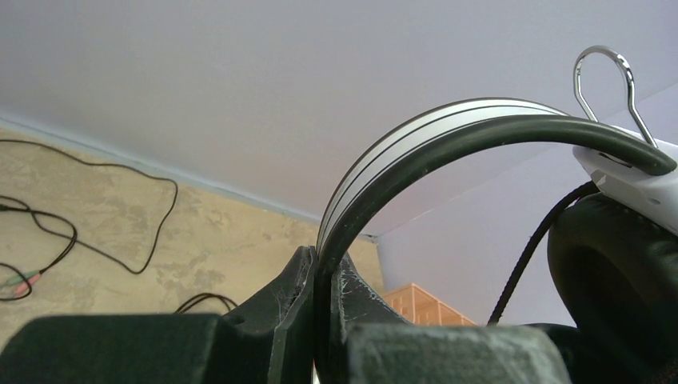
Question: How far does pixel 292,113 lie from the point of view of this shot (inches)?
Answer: 24.3in

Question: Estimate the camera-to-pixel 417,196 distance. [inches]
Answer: 37.5in

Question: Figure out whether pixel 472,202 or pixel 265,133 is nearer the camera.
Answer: Pixel 265,133

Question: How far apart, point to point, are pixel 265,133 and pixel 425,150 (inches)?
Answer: 23.2in

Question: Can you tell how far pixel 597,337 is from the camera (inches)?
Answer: 6.0in

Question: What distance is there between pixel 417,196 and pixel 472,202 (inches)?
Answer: 5.8in

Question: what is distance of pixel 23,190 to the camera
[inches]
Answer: 20.1in

